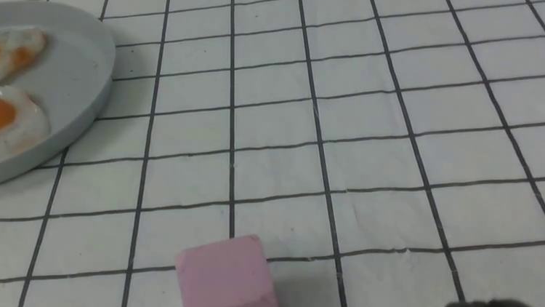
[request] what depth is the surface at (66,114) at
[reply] Approximately 38.8 cm.
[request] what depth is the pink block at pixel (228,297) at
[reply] Approximately 24.0 cm.
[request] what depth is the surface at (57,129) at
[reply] Approximately 37.7 cm.
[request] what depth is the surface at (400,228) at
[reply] Approximately 30.6 cm.
